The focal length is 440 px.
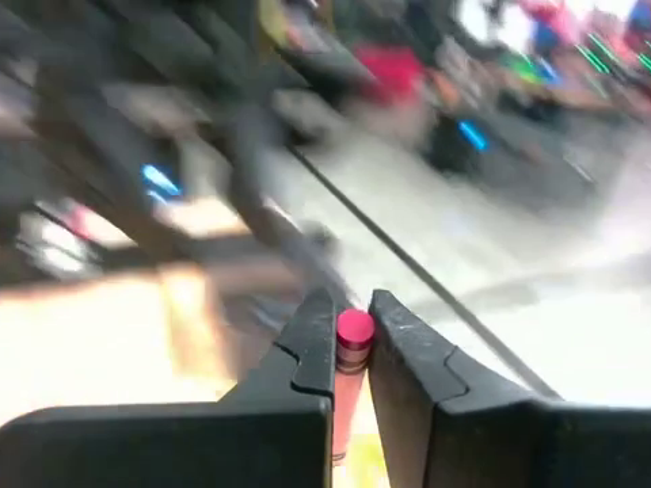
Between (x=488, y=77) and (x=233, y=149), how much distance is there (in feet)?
13.530

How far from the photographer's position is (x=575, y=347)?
190.4 centimetres

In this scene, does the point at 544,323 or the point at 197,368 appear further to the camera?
the point at 544,323

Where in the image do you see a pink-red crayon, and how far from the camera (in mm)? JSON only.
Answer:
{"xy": [351, 355], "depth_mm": 93}

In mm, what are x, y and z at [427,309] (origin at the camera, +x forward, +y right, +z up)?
(2016, 465, -299)

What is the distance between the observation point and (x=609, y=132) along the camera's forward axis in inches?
152.30

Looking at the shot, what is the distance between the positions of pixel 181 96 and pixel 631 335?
241.5 cm

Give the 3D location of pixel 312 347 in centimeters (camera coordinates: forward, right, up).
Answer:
(7.5, -0.2, -1.8)

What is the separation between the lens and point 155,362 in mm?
468

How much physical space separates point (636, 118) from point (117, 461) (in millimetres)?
4870

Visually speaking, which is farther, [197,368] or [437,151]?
[437,151]

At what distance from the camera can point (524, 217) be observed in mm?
3114

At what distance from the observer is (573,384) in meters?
1.699

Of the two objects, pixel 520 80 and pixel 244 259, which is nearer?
pixel 244 259

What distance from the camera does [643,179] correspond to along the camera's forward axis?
416.0cm

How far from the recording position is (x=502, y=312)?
2.071 meters

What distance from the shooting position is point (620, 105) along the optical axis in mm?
3801

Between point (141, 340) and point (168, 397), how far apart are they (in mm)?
94
